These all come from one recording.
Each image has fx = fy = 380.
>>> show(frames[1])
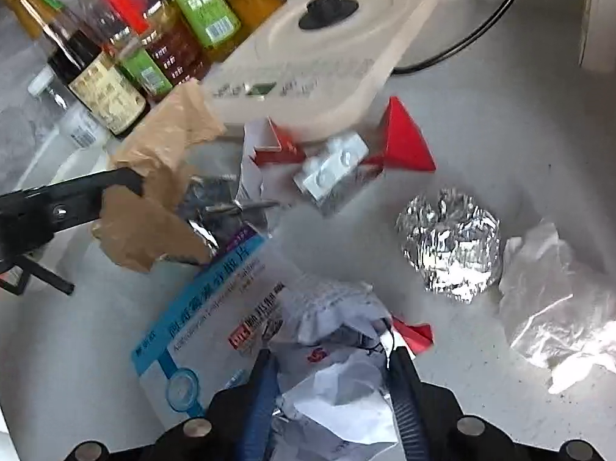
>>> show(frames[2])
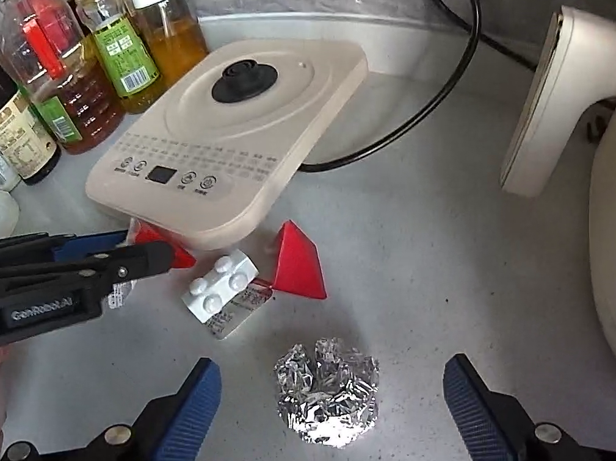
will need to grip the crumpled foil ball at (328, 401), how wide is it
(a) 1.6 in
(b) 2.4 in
(a) 1.6 in

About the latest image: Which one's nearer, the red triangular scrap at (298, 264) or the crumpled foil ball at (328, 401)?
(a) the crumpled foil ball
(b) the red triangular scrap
(a) the crumpled foil ball

